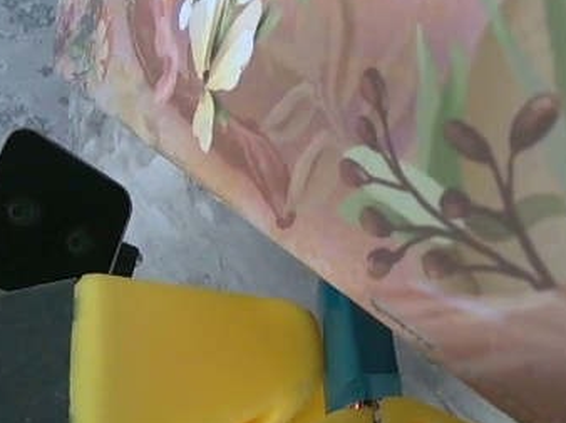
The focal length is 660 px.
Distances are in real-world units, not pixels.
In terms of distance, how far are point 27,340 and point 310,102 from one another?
5.8 centimetres

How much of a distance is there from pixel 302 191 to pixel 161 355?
0.115 feet

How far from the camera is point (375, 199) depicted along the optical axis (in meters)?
0.065

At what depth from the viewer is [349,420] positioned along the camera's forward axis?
0.279 ft

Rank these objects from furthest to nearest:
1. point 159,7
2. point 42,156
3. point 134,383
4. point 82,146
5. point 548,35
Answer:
point 82,146 → point 42,156 → point 159,7 → point 134,383 → point 548,35

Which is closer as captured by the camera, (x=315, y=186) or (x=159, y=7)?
(x=315, y=186)

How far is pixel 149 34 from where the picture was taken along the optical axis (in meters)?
0.130

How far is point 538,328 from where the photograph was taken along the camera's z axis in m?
0.046

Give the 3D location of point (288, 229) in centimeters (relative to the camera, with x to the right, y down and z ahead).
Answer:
(0.1, 0.2, 8.1)

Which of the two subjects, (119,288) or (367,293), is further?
(119,288)

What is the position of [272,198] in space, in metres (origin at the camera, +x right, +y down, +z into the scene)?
(-0.001, -0.002, 0.085)

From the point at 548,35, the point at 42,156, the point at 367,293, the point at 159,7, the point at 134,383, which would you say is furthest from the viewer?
the point at 42,156

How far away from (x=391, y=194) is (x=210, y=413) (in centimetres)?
4.9

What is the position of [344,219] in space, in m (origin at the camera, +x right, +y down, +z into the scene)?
(0.007, 0.001, 0.070)

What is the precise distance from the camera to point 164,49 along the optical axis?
12.2cm

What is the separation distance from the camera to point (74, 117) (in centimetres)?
59.7

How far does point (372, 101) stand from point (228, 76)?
0.125 ft

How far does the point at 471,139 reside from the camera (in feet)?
0.166

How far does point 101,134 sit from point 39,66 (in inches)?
8.46

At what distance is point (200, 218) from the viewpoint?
1.093 feet

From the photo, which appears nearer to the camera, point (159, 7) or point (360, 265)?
point (360, 265)

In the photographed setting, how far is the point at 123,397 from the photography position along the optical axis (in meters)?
0.091

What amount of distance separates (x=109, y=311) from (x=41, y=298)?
1.4cm
